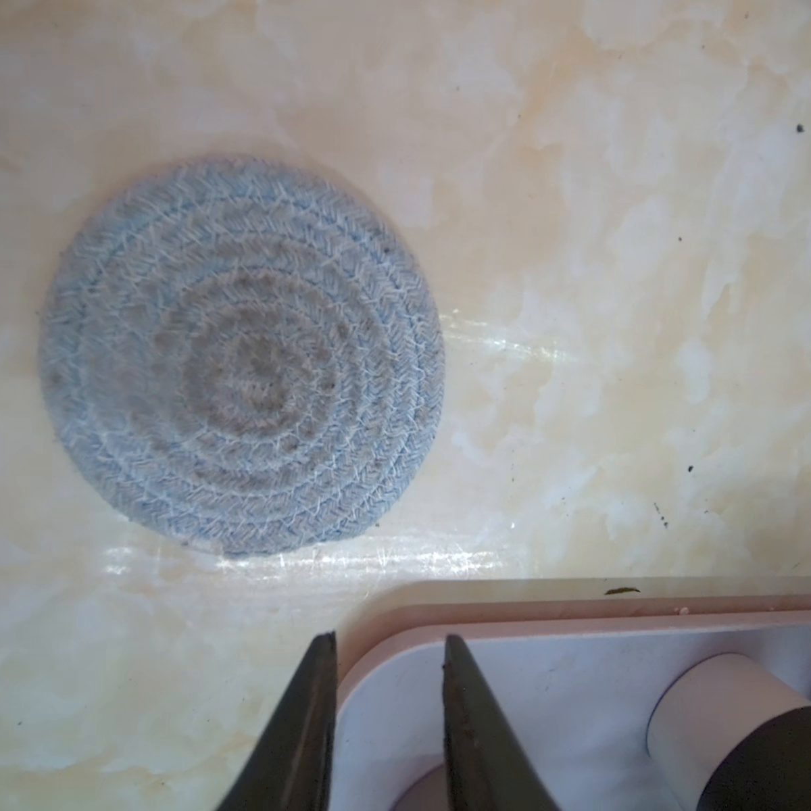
Query: is the grey crocheted round coaster over 220 mm wide
Result: no
Query: From where this photo was taken, how far away is the grey crocheted round coaster?
Result: roughly 128 mm
